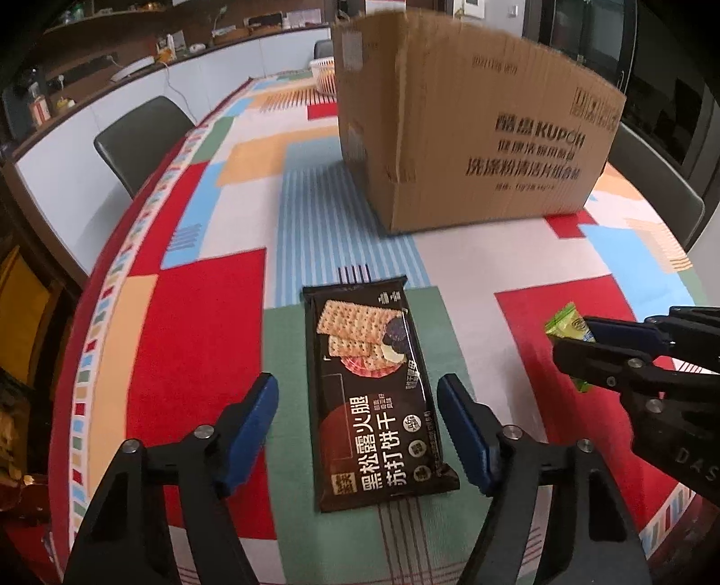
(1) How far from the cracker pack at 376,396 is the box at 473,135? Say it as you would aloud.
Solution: six inches
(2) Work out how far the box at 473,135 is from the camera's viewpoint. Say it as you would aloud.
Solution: five inches
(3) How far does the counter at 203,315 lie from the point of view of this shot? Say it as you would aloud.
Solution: six inches
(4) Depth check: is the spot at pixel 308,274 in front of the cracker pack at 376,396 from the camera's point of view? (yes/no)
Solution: no
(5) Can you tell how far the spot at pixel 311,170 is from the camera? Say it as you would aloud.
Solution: ten inches
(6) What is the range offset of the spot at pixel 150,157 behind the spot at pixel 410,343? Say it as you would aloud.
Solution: fifteen inches
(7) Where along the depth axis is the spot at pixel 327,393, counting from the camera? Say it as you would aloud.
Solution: five inches
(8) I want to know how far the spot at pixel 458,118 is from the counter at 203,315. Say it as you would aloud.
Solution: eight inches
